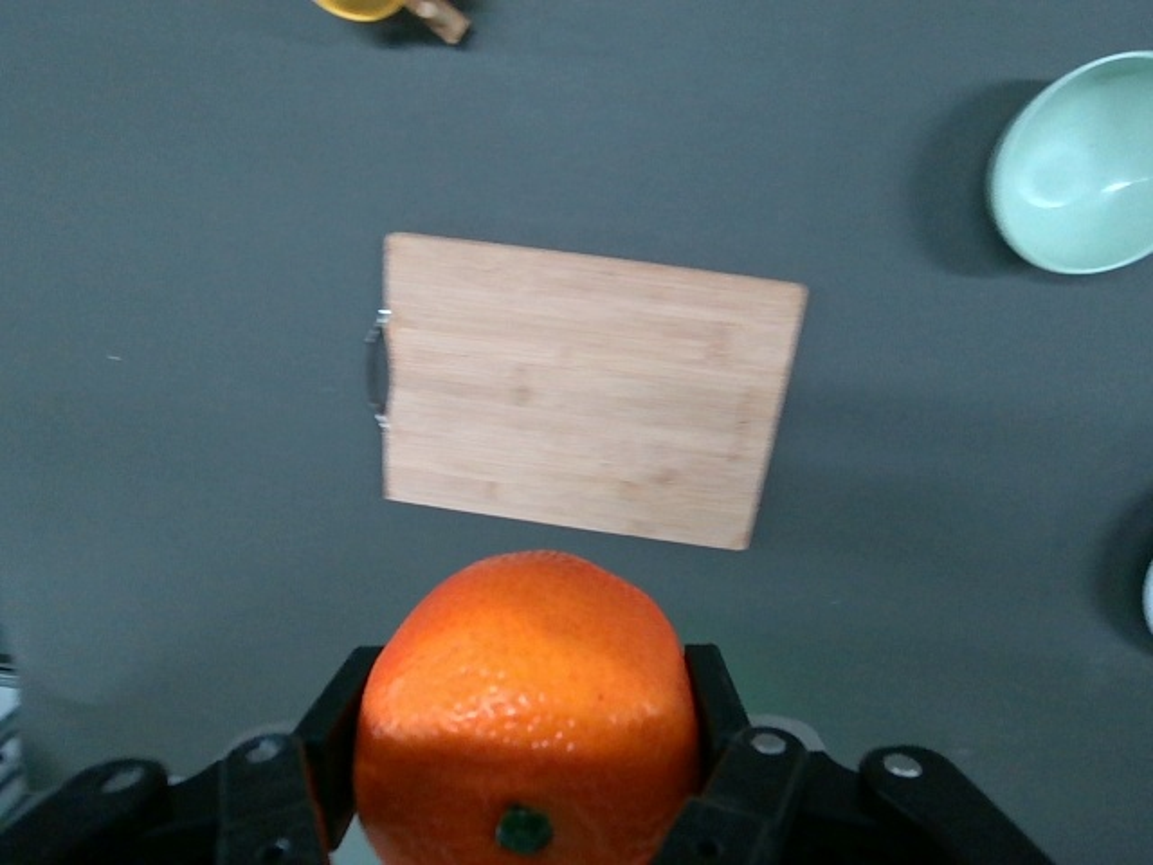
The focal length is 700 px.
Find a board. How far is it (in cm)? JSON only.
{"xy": [588, 388], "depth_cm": 58.2}
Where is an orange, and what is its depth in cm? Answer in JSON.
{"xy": [525, 692], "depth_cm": 12.6}
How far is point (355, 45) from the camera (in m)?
0.510
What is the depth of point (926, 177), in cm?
51.0
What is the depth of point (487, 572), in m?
0.155
